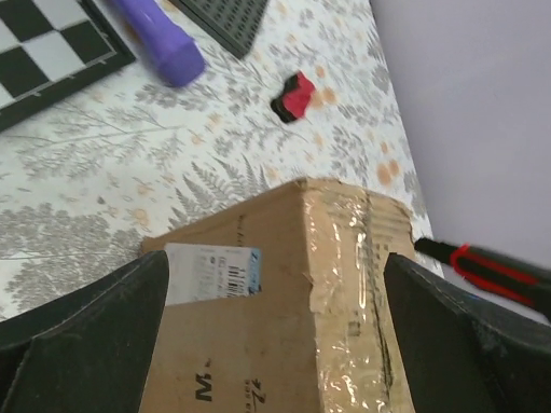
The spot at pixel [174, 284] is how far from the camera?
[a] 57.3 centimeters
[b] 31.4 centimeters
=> b
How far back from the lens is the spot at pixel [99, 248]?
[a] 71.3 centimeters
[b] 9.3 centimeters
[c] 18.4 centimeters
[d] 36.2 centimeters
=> d
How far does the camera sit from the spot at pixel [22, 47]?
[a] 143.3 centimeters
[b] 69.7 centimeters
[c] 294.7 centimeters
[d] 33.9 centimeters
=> d
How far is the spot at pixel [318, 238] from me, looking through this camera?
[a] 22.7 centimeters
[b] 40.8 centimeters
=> a
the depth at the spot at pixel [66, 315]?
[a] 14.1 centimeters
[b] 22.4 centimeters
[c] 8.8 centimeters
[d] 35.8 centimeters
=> c
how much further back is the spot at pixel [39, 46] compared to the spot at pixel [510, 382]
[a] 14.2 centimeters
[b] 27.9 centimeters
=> b
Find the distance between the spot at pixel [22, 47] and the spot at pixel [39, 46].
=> 1.3 centimeters.
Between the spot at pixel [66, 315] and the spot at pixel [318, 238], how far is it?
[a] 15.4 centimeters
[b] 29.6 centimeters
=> a
